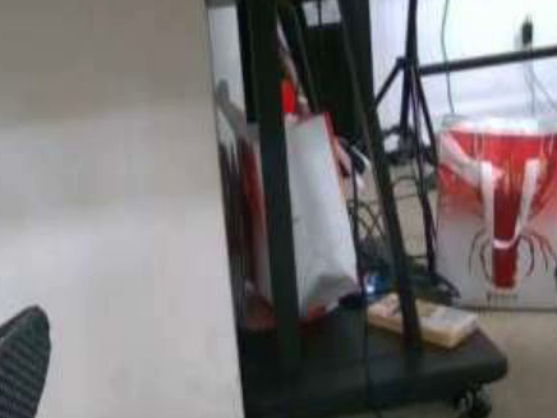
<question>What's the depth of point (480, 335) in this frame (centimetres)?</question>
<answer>Maybe 107.0 centimetres.</answer>
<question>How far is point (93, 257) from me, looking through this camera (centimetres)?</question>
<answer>Point (93, 257) sits about 84.7 centimetres away.</answer>
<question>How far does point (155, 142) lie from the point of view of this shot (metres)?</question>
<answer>Close to 0.831 metres.</answer>
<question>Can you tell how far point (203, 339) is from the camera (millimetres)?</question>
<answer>Close to 882 millimetres.</answer>
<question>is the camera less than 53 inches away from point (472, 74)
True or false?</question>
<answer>False</answer>
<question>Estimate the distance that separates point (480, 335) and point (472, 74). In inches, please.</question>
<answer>About 82.9 inches apart.</answer>
